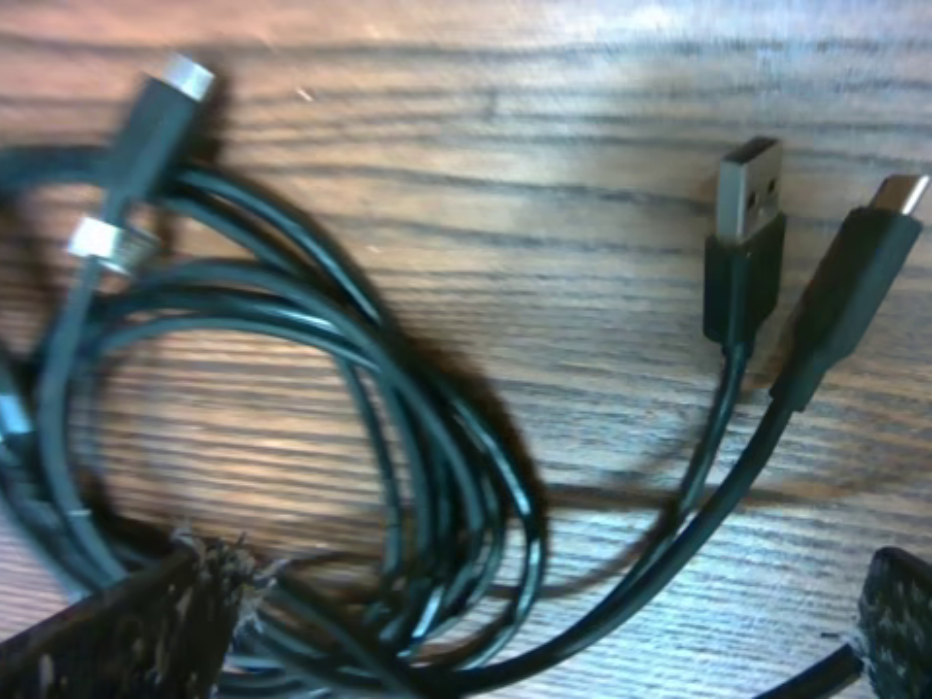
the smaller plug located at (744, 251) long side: 0.03m
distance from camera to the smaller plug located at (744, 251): 0.10m
